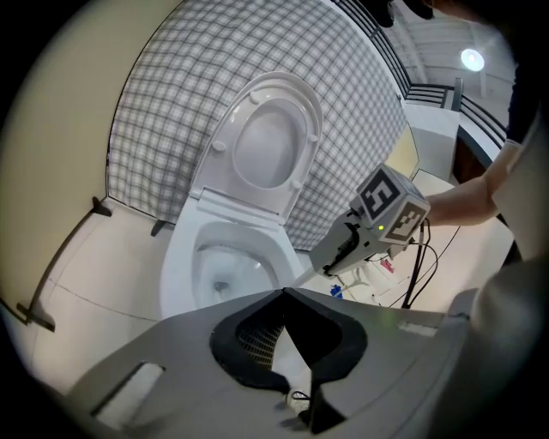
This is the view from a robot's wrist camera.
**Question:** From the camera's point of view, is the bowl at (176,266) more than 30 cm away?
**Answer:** No

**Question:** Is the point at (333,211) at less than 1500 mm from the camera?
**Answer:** Yes

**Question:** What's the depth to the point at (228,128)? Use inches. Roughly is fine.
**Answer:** 13 in

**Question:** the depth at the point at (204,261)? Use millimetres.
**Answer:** 390 mm

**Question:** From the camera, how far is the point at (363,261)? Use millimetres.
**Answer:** 179 mm

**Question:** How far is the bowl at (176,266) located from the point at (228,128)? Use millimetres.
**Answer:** 377 mm

